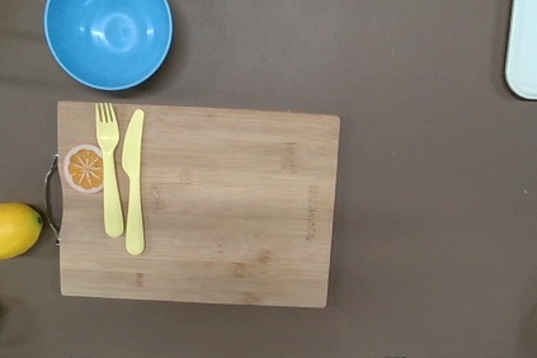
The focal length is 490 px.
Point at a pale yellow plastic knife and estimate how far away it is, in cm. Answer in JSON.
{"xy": [132, 145], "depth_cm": 57.6}
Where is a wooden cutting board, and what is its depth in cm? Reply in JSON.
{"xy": [236, 183], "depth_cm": 58.8}
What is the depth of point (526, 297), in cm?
62.9
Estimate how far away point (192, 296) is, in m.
0.607
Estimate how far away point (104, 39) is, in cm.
56.0
